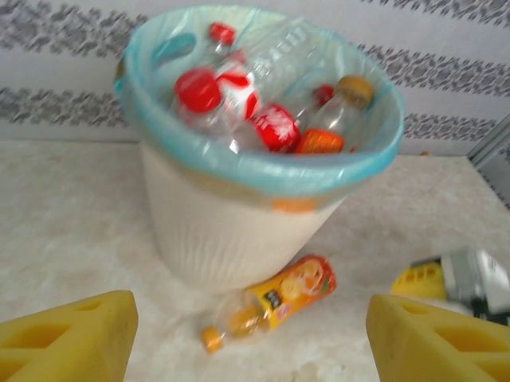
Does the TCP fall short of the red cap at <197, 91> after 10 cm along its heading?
yes
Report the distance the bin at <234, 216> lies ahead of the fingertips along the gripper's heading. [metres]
Roughly 0.167 m.
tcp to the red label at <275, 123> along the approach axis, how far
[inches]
Still 10.7 in.
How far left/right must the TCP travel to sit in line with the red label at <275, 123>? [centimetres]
I'd say 2.5 cm to the right.
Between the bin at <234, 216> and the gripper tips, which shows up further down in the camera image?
In the camera image, the gripper tips appear further down.
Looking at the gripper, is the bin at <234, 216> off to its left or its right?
From what I can see, left.
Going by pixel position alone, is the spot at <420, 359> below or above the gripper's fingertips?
In the picture, the spot at <420, 359> is below the gripper's fingertips.
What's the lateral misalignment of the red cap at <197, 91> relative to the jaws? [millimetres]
Looks like 36 mm to the left.
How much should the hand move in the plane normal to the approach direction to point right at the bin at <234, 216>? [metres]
The gripper should go 0.015 m to the left and 0.066 m down.
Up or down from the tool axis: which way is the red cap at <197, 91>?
It's up.
